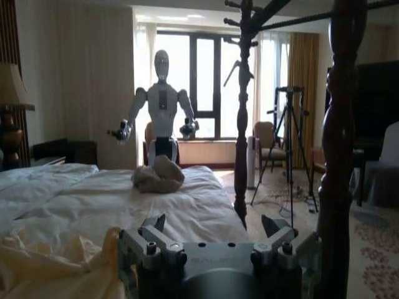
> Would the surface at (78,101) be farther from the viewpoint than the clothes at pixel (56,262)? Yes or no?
Yes
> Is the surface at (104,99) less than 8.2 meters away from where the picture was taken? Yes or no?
Yes
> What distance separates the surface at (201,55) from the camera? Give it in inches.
187 inches
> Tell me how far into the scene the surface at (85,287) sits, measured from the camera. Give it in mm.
527 millimeters
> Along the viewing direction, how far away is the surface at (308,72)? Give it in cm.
467 centimeters
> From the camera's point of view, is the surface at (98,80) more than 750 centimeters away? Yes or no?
No
